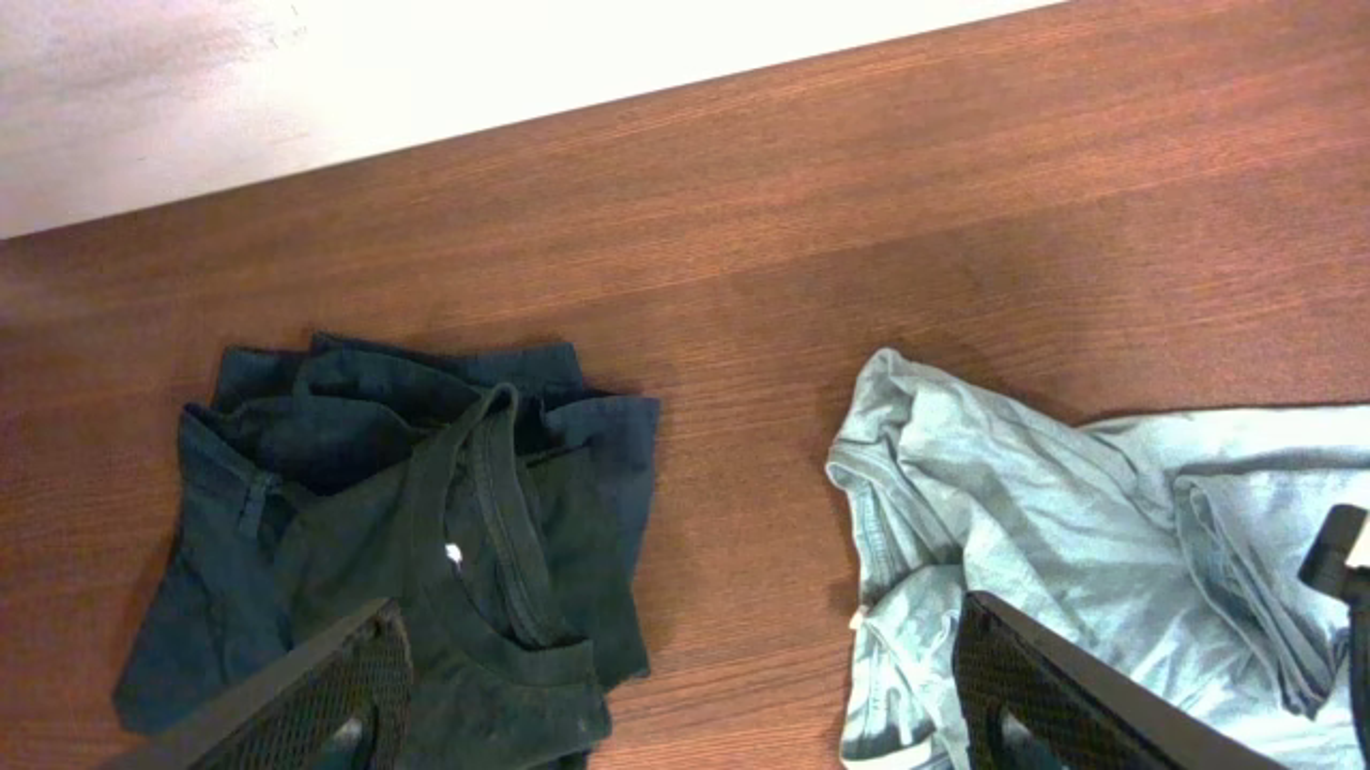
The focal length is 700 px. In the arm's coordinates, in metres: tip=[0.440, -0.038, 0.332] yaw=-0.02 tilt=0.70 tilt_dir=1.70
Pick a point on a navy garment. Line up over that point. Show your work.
Navy garment: at (358, 396)
Spot straight below the gripper: (752, 573)
Offset right in the picture ~ -0.245 m
Offset up in the picture ~ 0.105 m
Picture right, in the arm's axes = (cos(yaw), sin(yaw)) = (cos(-0.02), sin(-0.02)) = (1.000, -0.020)
Picture up, in the arm's axes = (-sin(yaw), cos(yaw)) = (0.020, 1.000)
Move = offset right * picture right + offset up * picture up = -0.245 * (1.000, -0.020) + 0.105 * (0.020, 1.000) = (-0.243, 0.110) m
New position = tip + move = (0.440, -0.038) + (-0.243, 0.110) = (0.197, 0.072) m
Length of the move = sqrt((-0.243)**2 + 0.110**2) = 0.267 m
Lined up already (within 0.02 m)? 0.267 >= 0.02, so no
